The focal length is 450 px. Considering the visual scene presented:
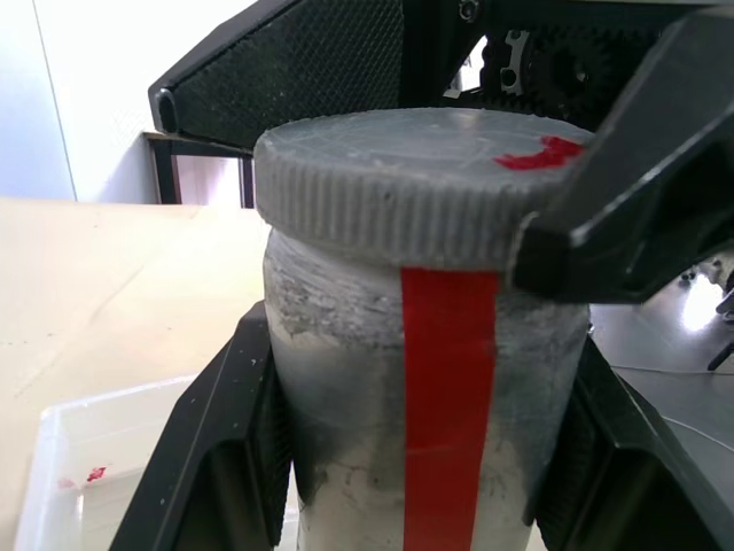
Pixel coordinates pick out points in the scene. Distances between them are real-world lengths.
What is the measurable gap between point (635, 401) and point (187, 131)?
0.076m

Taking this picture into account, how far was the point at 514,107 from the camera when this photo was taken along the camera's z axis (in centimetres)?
10.9

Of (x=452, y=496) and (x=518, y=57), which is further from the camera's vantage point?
(x=518, y=57)

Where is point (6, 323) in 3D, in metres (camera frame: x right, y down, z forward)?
(-0.287, 0.037, 0.354)

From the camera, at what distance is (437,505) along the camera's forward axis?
62 mm

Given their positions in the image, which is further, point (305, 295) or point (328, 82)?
point (328, 82)

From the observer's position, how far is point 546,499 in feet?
0.228

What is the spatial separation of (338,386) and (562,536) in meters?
0.041

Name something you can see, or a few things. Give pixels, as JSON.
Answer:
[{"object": "clear red-striped jar", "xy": [379, 401]}]

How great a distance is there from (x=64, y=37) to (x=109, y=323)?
770 mm

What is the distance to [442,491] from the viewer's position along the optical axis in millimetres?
61

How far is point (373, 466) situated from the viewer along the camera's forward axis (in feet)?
0.201

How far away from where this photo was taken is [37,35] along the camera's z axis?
30.69 inches

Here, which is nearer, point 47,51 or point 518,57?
point 518,57

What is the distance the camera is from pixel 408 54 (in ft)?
0.295

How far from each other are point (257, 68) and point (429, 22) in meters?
0.042

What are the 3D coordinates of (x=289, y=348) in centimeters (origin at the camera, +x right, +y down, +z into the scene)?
(-1.1, 1.0, 6.2)

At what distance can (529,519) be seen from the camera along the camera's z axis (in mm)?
71
